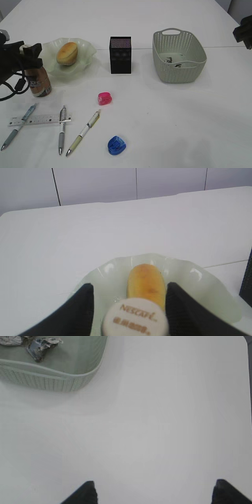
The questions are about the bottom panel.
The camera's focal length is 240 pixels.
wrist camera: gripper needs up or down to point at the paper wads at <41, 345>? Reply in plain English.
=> I'd say up.
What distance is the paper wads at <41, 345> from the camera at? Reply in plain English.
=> It's roughly 32.8 centimeters from the lens.
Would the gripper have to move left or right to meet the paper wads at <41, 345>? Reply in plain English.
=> My answer: left.
